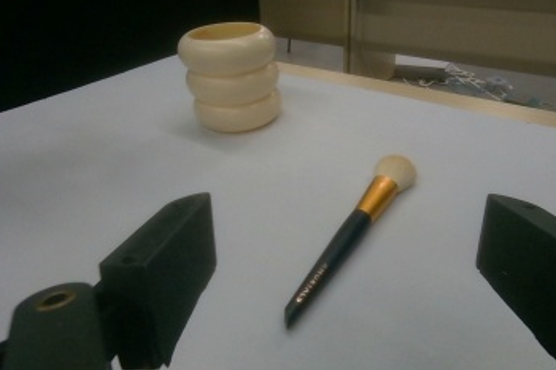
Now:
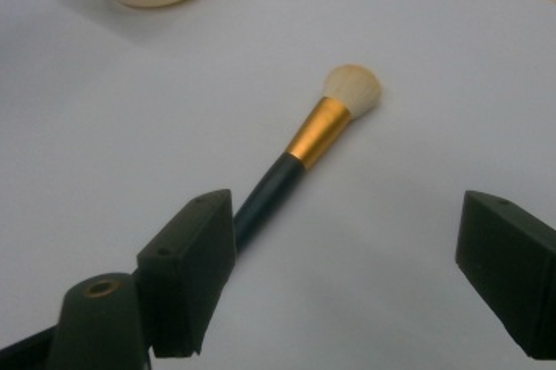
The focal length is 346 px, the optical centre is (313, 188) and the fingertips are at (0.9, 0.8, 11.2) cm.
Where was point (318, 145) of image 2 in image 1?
[378, 206]
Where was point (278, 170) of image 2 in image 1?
[352, 221]
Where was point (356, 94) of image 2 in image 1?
[400, 173]
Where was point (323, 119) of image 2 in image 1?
[379, 188]
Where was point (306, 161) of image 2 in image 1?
[371, 215]
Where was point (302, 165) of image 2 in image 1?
[369, 218]
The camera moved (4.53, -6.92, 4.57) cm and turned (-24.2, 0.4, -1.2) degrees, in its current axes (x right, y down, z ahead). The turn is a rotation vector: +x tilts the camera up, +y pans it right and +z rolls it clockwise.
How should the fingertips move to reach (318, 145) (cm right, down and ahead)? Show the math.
Match in image 1: (378, 206)
Lens distortion: small
With the camera's turn undone = (378, 206) rotated by (24.2, -0.4, 1.2) degrees = (381, 55)
Parallax in y = 55 - 145 = -90 px
Pixels from centre = 55 - 188 = -133 px
Depth = (focal length · move down - pixels from centre · move ahead) / parallax = (346 · (-6.92) - (-133) · 4.57) / (-90) = (-2394.32 - (-607.81)) / (-90) = -1786.51 / (-90) = 19.9 cm
Right of the camera = (x - centre x) · depth / focal length = (318 - 313) · 19.9 / 346 = 0.3 cm
Down from the camera = (y - centre y) · depth / focal length = (145 - 188) · 19.9 / 346 = -2.5 cm
Offset = (right, down, depth) - fingertips = (0.3, -2.5, 19.9) - (0.9, 0.8, 11.2) = (-0.6, -3.3, 8.7) cm
Between the fingers? no
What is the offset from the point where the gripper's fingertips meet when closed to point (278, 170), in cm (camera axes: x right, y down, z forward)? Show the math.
Match in image 1: (352, 221)
Lens distortion: small
With the camera's turn undone = (352, 221) rotated by (24.2, -0.4, 1.2) degrees = (352, 71)
Parallax in y = 71 - 170 = -99 px
Pixels from centre = 71 - 188 = -117 px
Depth = (focal length · move down - pixels from centre · move ahead) / parallax = (346 · (-6.92) - (-117) · 4.57) / (-99) = (-2394.32 - (-534.69)) / (-99) = -1859.63 / (-99) = 18.8 cm
Right of the camera = (x - centre x) · depth / focal length = (278 - 313) · 18.8 / 346 = -1.9 cm
Down from the camera = (y - centre y) · depth / focal length = (170 - 188) · 18.8 / 346 = -1.0 cm
Offset = (right, down, depth) - fingertips = (-1.9, -1.0, 18.8) - (0.9, 0.8, 11.2) = (-2.8, -1.8, 7.6) cm
Between the fingers? no
